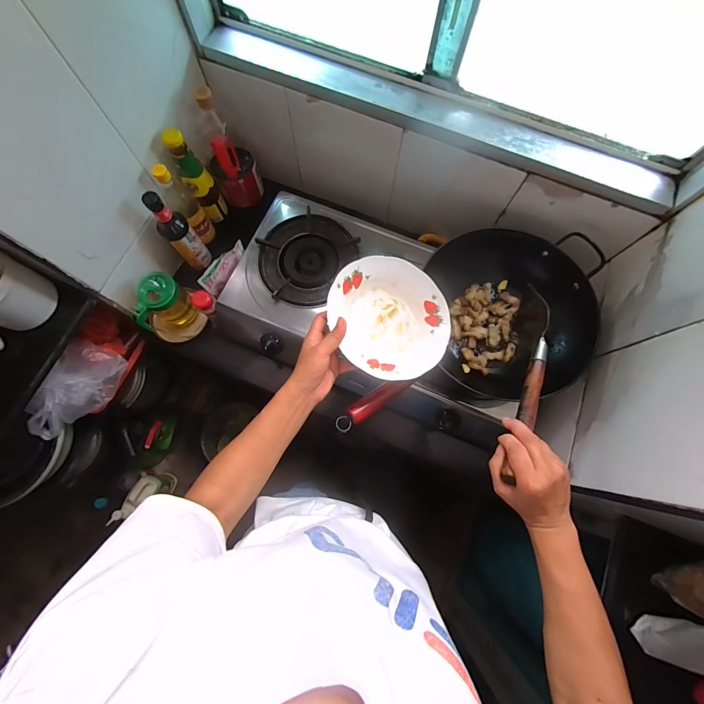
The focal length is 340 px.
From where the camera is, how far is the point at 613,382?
0.595 meters

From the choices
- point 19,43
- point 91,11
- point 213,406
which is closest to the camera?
point 19,43

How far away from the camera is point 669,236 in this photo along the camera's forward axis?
1.954ft

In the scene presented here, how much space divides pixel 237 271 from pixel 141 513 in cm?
57.2

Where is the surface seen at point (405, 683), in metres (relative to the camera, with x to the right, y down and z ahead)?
(0.039, 0.241, 0.247)

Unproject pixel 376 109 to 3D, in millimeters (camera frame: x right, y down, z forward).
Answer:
(47, -465, 653)

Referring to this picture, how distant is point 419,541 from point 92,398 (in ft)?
3.959

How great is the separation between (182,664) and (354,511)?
13.97 inches

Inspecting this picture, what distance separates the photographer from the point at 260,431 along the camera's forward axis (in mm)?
457

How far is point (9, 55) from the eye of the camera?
458 mm

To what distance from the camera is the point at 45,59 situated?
0.485 meters

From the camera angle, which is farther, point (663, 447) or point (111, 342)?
point (111, 342)

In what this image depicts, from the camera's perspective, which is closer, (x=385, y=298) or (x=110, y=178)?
(x=385, y=298)

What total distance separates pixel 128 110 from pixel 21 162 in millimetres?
203

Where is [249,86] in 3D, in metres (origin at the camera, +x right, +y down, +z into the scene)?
(-0.215, -0.558, 0.717)

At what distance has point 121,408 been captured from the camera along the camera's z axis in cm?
102.0

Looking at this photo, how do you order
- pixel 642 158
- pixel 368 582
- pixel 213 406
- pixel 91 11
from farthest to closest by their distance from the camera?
1. pixel 213 406
2. pixel 642 158
3. pixel 91 11
4. pixel 368 582

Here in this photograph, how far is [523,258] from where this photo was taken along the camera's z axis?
713 mm

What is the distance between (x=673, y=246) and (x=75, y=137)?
1.027 metres

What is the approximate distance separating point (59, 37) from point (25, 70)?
0.221ft

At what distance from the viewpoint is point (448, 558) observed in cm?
128.0

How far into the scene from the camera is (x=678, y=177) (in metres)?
0.609

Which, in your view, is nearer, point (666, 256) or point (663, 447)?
point (663, 447)
